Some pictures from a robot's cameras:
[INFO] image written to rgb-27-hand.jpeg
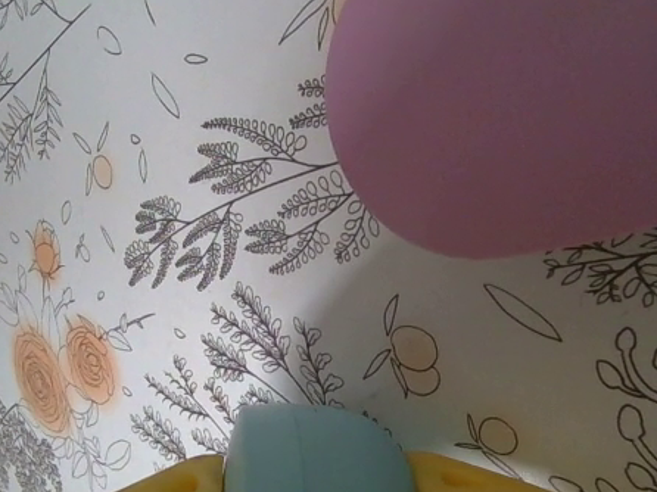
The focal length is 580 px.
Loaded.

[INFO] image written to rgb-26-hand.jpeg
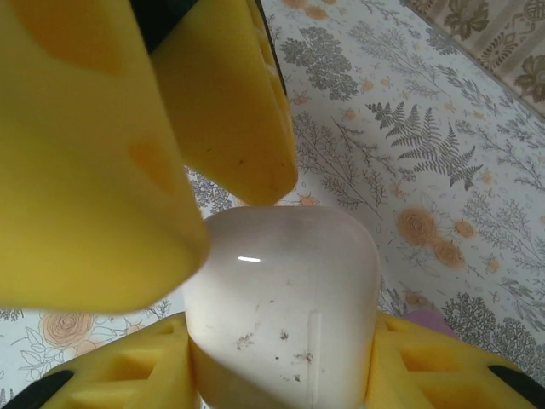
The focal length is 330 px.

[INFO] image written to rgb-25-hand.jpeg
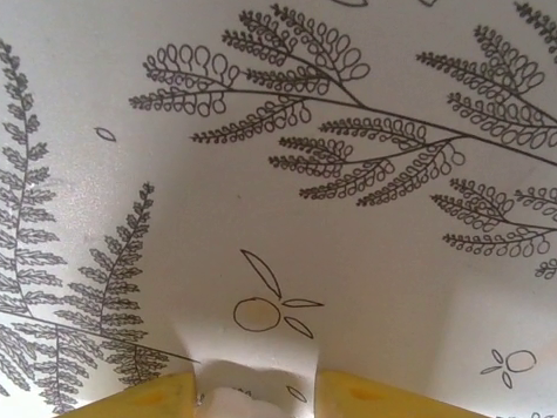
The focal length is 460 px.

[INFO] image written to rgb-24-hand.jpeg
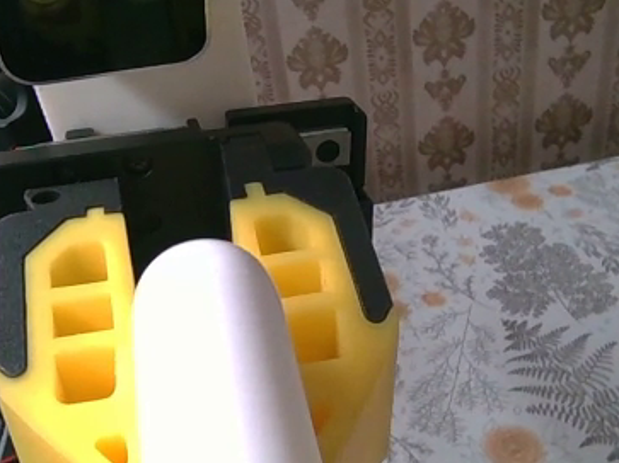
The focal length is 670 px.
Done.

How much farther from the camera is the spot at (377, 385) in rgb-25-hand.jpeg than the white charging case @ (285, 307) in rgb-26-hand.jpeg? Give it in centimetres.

2.0 cm

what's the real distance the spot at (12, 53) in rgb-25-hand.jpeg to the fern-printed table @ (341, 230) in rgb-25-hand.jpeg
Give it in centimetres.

5.6 cm

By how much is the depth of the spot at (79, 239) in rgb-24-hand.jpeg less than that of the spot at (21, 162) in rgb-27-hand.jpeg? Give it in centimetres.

5.8 cm

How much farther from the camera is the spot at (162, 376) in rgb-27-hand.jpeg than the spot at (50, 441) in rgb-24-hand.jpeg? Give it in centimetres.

5.8 cm

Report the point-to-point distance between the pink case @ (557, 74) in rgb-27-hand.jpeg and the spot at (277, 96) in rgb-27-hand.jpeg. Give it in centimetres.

6.6 cm

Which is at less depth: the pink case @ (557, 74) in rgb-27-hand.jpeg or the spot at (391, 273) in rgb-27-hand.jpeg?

the pink case @ (557, 74) in rgb-27-hand.jpeg

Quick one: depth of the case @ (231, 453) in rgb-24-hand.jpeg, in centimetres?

7.0 cm

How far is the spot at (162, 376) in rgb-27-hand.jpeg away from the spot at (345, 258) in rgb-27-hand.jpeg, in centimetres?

7.5 cm

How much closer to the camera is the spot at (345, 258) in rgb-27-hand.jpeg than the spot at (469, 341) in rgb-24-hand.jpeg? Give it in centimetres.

47.7 cm

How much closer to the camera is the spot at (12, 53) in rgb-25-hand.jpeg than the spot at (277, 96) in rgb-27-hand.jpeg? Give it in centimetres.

5.0 cm

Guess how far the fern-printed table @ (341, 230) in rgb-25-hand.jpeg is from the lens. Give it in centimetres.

7.7 cm

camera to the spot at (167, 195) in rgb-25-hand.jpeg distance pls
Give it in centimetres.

7.3 cm

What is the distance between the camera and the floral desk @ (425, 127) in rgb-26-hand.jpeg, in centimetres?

41.4 cm

